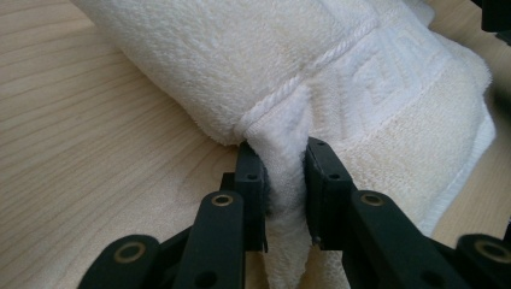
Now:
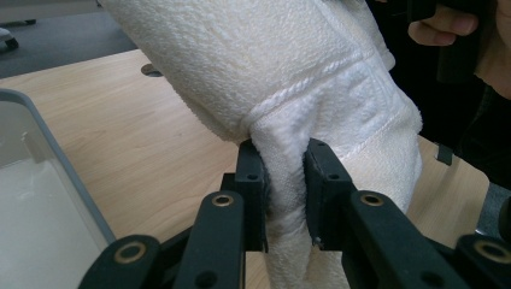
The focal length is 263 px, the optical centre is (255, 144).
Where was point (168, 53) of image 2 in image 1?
moved
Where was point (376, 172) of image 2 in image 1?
moved
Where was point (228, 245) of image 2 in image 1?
on the gripper
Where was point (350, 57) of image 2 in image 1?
moved
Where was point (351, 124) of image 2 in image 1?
moved
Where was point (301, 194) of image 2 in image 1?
moved
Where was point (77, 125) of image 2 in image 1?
out of view
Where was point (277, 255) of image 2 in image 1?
moved
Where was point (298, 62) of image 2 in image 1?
moved
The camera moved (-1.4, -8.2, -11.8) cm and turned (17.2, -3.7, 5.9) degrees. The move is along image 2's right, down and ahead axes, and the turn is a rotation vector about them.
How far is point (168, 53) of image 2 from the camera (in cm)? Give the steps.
Match in image 1: it moved, so can't triangulate
Estimated depth ≈ 8.2 cm
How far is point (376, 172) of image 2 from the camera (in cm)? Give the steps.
Match in image 1: it moved, so can't triangulate
Estimated depth ≈ 11.3 cm
